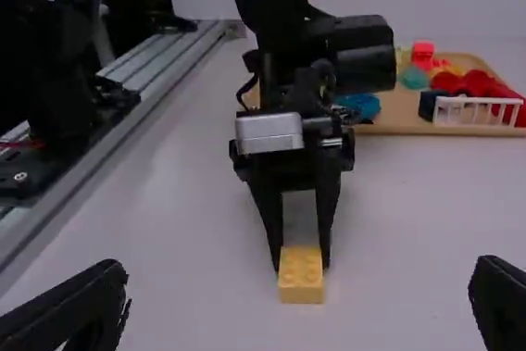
What width must the gripper clear to close on the block at (301, 284)?
A) 13.2 cm B) 3.1 cm C) 8.2 cm D) 5.1 cm
B) 3.1 cm
Camera distance of the block at (301, 284)?
A) 15.6 cm B) 25.7 cm C) 42.3 cm
B) 25.7 cm
